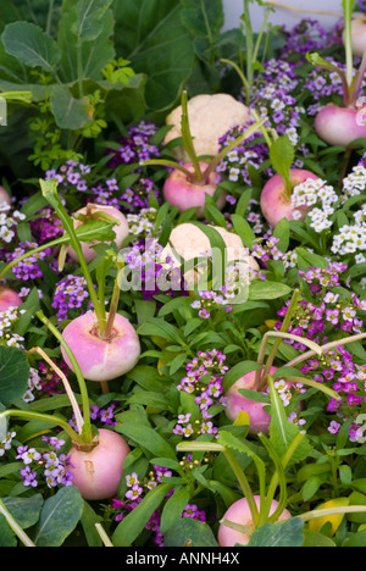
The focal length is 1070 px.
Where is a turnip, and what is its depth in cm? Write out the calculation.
Pixel: (96, 327)
Edge pixels: (53, 181), (106, 391)
Size in the image = √((106 − 53)² + (391 − 181)²) = 217 px
Actual size ≈ 17.7 cm
Depth = focal length × actual size / size in the image = 1070 × 17.7 / 217 = 87.3 cm
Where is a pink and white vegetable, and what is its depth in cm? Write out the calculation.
Pixel: (101, 348)
Edge pixels: (62, 334), (138, 358)
Size in the image = √((138 − 62)² + (358 − 334)²) = 80 px
Actual size ≈ 6.4 cm
Depth = focal length × actual size / size in the image = 1070 × 6.4 / 80 = 85.6 cm
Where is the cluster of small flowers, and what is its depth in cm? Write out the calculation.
Pixel: (139, 495)
Edge pixels: (126, 492), (204, 520)
Size in the image = √((204 − 126)² + (520 − 492)²) = 83 px
Actual size ≈ 6.4 cm
Depth = focal length × actual size / size in the image = 1070 × 6.4 / 83 = 82.5 cm
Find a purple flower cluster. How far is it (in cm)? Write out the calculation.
Pixel: (203, 392)
Edge pixels: (192, 436), (212, 349)
Size in the image = √((212 − 192)² + (436 − 349)²) = 89 px
Actual size ≈ 7.2 cm
Depth = focal length × actual size / size in the image = 1070 × 7.2 / 89 = 86.6 cm
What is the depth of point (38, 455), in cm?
81.5
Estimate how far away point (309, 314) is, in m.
0.89
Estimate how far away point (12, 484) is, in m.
0.82
